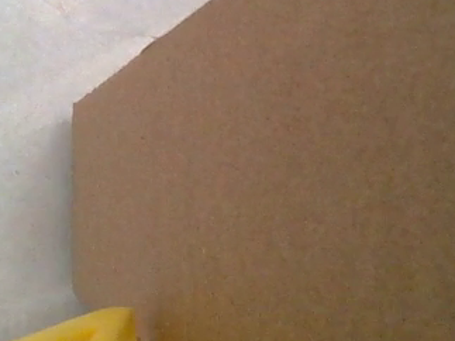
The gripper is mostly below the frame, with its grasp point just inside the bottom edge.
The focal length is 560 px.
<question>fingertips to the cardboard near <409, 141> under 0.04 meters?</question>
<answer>no</answer>
